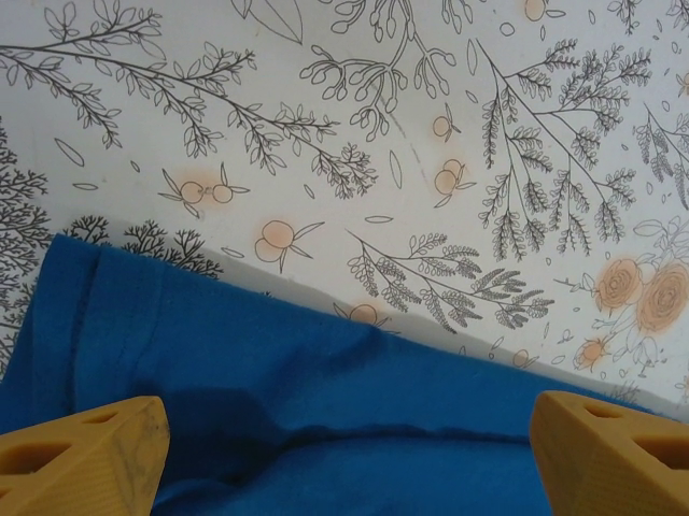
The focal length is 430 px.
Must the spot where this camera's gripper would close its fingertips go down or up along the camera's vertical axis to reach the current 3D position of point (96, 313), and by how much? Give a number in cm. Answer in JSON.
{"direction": "up", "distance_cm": 2.0}

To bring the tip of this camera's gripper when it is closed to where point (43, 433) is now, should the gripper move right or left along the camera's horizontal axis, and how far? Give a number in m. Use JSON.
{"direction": "left", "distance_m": 0.054}

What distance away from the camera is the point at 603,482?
0.229 feet

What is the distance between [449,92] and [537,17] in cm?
4.4

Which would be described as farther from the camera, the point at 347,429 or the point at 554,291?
the point at 554,291

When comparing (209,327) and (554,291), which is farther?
(554,291)

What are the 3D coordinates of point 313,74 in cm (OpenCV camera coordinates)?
(-0.8, -5.7, 13.2)

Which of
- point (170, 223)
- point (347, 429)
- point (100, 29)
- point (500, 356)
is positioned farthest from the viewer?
point (500, 356)

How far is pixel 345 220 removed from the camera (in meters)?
0.150

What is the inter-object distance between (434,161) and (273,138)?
60 mm

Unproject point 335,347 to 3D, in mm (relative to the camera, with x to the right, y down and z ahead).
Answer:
(-2, 32, 152)

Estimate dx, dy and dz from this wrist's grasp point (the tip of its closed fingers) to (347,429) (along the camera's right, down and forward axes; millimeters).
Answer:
(1, 32, 71)

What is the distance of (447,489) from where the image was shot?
190 millimetres

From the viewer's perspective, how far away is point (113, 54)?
4.43 inches

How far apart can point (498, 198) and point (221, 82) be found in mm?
113

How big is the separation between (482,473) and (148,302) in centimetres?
16.8

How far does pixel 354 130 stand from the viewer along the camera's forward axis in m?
0.142

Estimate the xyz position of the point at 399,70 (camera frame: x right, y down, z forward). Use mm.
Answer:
(20, -63, 141)

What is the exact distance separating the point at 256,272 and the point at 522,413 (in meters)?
0.146

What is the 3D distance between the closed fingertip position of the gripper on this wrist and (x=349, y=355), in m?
0.061

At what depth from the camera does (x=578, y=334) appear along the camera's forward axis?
21.3cm

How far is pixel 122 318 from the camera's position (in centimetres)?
11.6

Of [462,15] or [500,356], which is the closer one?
[462,15]

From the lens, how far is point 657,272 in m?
0.221

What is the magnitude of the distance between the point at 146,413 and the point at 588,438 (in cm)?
8.4

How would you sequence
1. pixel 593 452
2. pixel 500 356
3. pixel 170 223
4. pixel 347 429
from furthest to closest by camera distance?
pixel 500 356
pixel 347 429
pixel 170 223
pixel 593 452

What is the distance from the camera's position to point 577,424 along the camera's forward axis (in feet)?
0.251
